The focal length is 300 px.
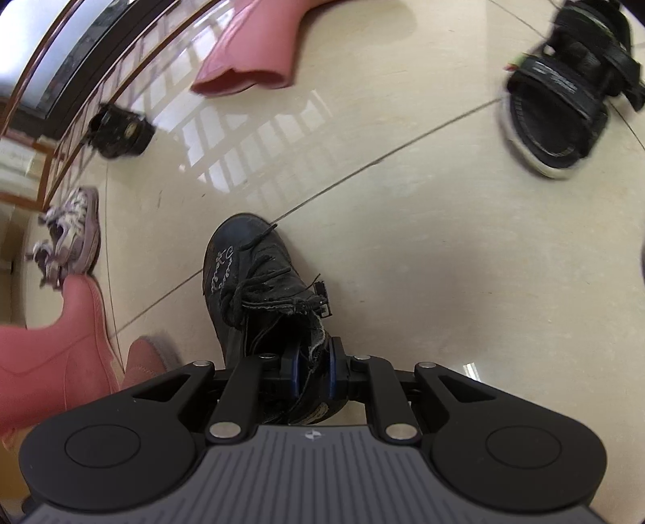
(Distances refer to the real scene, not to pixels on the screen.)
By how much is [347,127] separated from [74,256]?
42.6cm

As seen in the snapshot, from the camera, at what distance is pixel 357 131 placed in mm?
224

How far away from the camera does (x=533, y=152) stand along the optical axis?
144 millimetres

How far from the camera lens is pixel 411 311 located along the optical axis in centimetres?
18.8

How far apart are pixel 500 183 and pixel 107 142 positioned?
0.465 m

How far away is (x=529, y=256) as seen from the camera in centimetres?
15.9

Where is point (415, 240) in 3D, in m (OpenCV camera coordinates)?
(0.068, -0.021, 0.194)

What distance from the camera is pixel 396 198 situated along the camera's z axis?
204mm

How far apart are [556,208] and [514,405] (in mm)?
170

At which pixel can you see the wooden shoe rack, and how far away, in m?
(81,117), 0.504 m

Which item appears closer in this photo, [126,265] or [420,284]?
[420,284]

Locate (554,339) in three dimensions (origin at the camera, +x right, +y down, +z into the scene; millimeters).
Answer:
(155, 44, 144)

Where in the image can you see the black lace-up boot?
[258, 290]

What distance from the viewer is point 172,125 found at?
34.4cm

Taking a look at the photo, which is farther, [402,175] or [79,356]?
[79,356]

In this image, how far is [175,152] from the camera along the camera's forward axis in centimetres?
32.5

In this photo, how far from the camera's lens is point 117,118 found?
12.13 inches

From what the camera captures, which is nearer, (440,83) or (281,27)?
(440,83)

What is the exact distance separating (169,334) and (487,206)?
1.006ft
